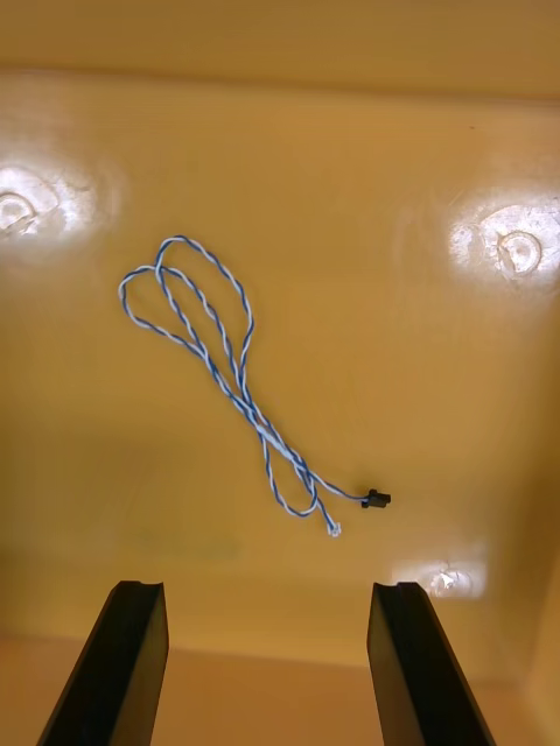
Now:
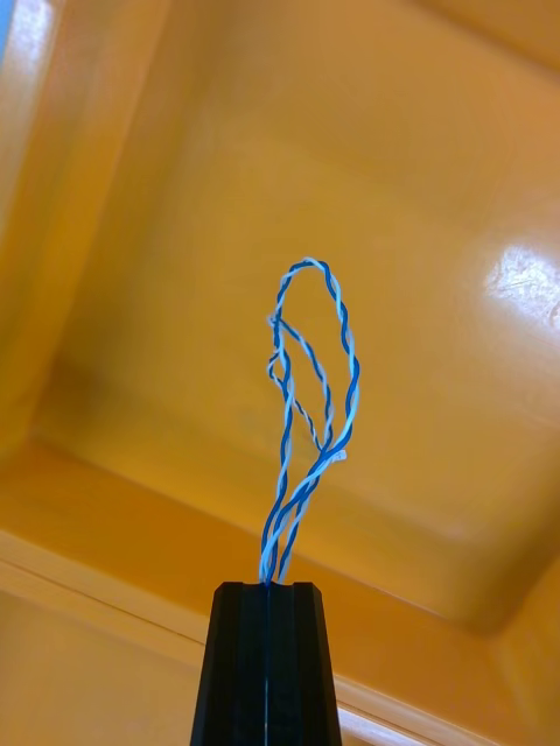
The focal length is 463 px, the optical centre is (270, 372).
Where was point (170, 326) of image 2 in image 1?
[35, 475]
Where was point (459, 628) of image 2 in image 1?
[479, 685]
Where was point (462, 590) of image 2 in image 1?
[462, 641]
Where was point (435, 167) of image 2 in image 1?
[216, 221]
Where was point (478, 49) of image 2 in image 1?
[203, 91]
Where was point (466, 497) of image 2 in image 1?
[415, 542]
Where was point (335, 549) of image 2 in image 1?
[303, 642]
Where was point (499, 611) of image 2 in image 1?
[516, 651]
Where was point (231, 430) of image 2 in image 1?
[139, 556]
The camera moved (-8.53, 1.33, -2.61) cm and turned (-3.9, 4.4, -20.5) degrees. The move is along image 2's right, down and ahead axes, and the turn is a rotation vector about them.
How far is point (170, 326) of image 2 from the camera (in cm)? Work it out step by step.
Match in image 1: (35, 475)
Lens distortion: small
Without the rotation = (35, 475) rotated by (3.9, -4.4, 20.5) degrees = (-26, 349)
Disparity in x = -26 - 170 = -196 px
Pixels from centre = -26 - 270 = -296 px
Depth = (focal length · move right - pixels from centre · move ahead) / disparity = (463 · (-8.53) - (-296) · (-2.61)) / (-196) = (-3949.39 - 772.56) / (-196) = -4721.95 / (-196) = 24.1 cm
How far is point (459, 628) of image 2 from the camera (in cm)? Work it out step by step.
Match in image 1: (479, 685)
Lens distortion: small
Without the rotation = (479, 685) rotated by (3.9, -4.4, 20.5) degrees = (322, 679)
Disparity in x = 322 - 459 = -137 px
Pixels from centre = 322 - 270 = 52 px
Depth = (focal length · move right - pixels from centre · move ahead) / disparity = (463 · (-8.53) - 52 · (-2.61)) / (-137) = (-3949.39 - (-135.72)) / (-137) = -3813.67 / (-137) = 27.8 cm
